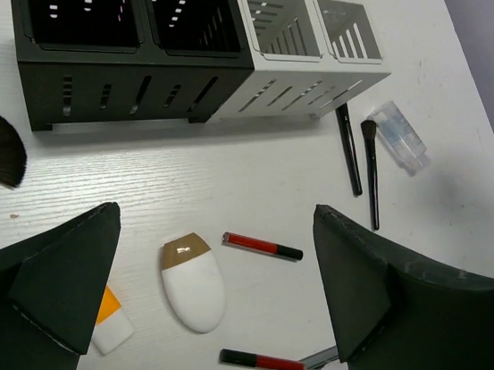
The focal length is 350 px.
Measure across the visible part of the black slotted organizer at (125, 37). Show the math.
Actual size ≈ 18.6 cm
Edges: (16, 42), (244, 30)
Size in pixels = √((244 - 16)² + (42 - 30)²) = 228 px
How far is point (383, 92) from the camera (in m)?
0.595
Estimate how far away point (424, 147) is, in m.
0.540
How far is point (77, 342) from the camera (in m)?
0.110
